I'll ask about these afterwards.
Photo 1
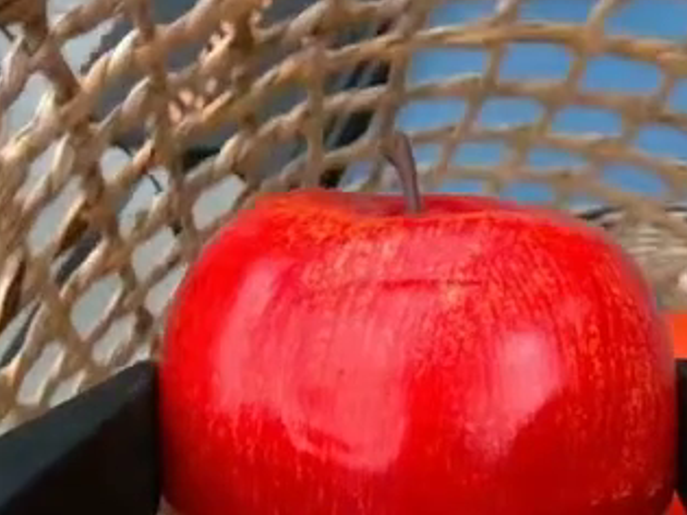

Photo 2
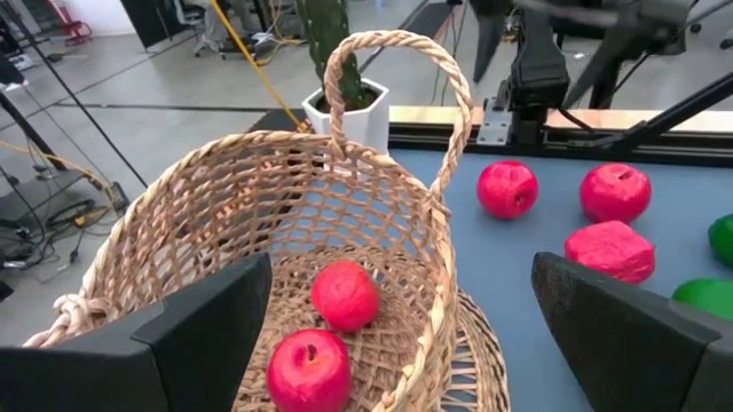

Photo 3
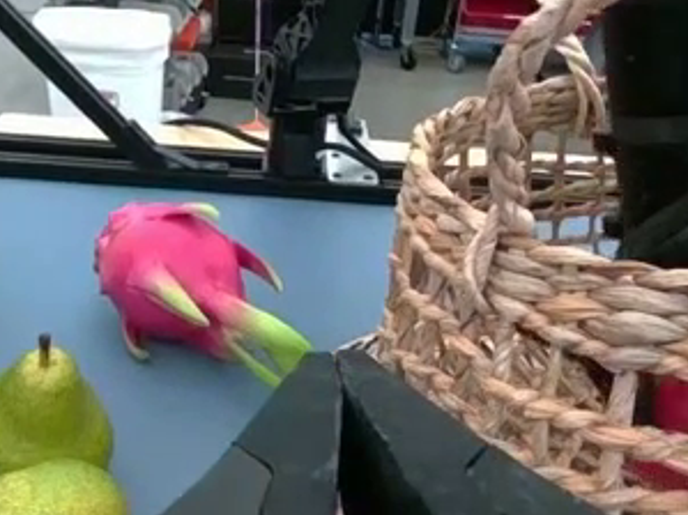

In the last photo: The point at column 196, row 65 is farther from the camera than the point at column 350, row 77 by 2.43 metres.
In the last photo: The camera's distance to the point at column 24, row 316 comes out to 0.51 metres.
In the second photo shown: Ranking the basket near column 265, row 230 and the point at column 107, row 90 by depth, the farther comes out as the point at column 107, row 90.
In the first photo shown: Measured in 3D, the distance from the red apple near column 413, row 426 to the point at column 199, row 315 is 0.03 metres.
